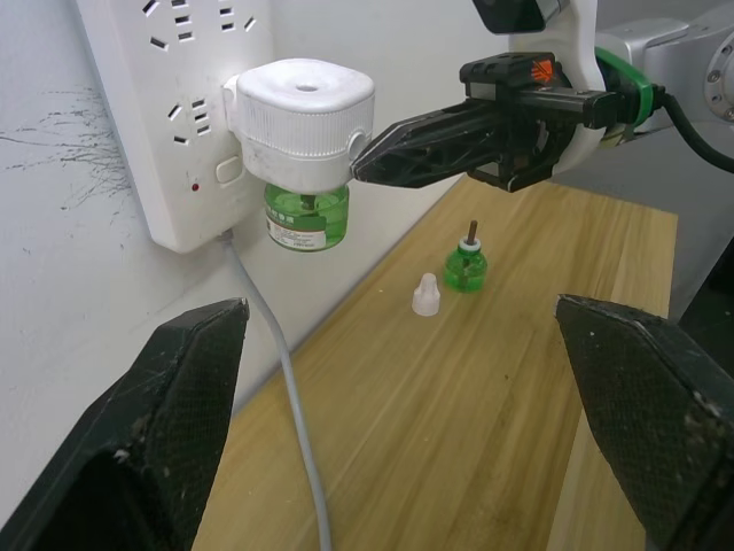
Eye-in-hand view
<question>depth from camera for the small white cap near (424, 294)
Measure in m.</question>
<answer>0.427 metres</answer>
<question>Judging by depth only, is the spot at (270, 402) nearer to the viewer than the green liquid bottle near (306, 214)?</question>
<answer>no</answer>
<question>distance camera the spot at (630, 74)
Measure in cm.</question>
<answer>21.4 centimetres</answer>
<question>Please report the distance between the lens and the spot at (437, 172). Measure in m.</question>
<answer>0.205 metres</answer>
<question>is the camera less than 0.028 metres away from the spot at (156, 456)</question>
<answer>no</answer>
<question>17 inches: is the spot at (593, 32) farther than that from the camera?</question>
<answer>no</answer>
